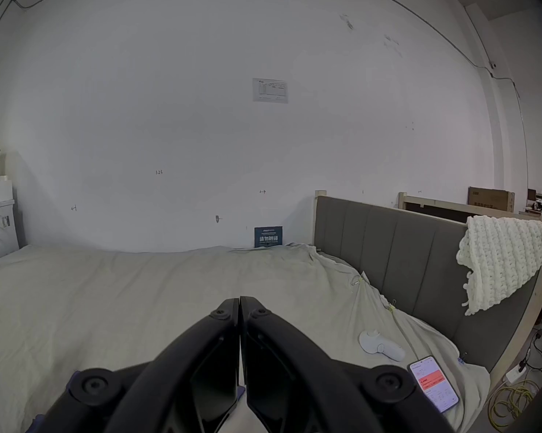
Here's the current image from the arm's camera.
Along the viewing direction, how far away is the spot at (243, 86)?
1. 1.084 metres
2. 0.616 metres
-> 1
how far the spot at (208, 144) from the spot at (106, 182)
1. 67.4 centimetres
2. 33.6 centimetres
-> 1
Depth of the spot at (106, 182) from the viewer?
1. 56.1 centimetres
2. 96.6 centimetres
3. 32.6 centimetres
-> 2
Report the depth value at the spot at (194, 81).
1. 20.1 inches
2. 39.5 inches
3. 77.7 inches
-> 2
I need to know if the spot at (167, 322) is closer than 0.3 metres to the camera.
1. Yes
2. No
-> 2
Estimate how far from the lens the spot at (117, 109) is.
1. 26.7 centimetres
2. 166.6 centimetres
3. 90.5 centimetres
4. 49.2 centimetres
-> 3
